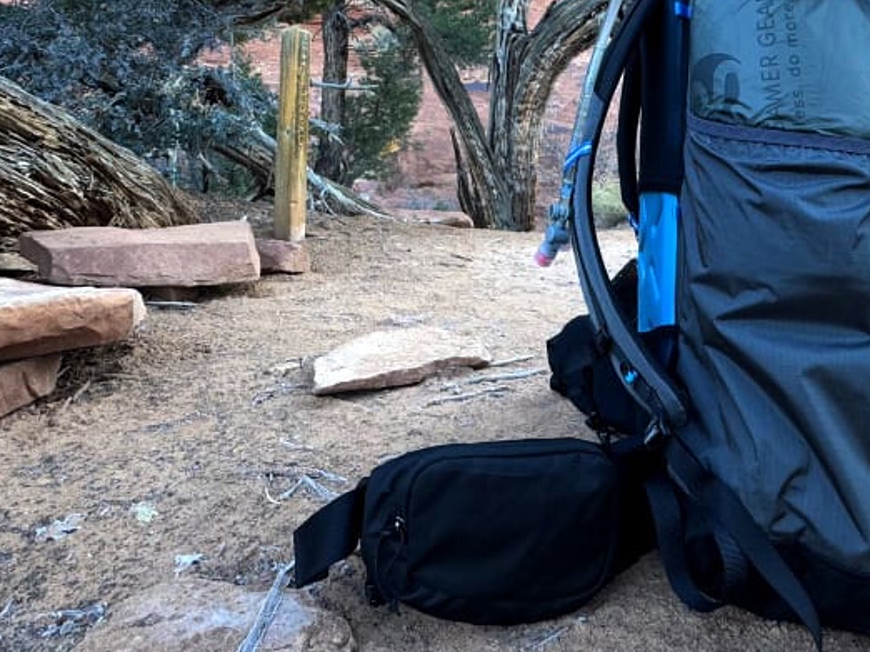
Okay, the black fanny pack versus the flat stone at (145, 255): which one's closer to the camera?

black fanny pack

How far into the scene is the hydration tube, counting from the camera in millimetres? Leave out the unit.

796

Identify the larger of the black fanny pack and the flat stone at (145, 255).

flat stone

